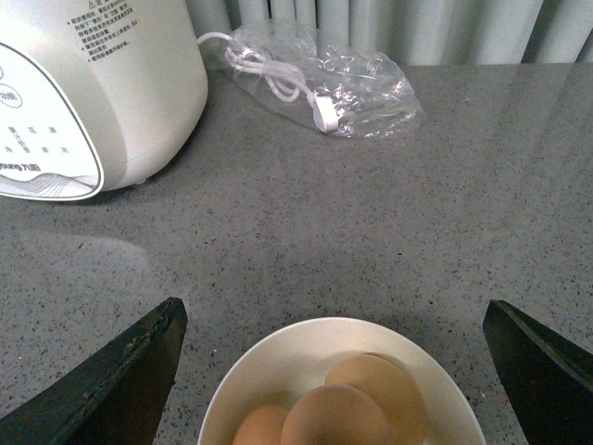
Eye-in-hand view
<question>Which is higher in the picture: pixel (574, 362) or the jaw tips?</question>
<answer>The jaw tips are higher in the picture.</answer>
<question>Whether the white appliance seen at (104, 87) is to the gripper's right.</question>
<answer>nope</answer>
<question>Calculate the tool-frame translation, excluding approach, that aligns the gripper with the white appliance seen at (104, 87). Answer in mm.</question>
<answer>Move 141 mm left and 27 mm up.</answer>
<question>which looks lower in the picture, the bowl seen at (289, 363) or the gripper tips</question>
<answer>In the picture, the bowl seen at (289, 363) appears lower than the gripper tips.</answer>
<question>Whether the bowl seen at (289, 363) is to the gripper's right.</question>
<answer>nope</answer>
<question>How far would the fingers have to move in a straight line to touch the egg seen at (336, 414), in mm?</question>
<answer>Something like 46 mm.</answer>
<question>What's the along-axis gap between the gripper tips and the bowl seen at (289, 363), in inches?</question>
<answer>Around 2.1 in forward.</answer>
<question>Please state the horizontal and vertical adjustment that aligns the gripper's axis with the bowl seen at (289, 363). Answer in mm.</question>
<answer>Shift 12 mm left and 85 mm down.</answer>
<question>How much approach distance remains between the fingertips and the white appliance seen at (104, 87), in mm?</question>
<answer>About 188 mm.</answer>
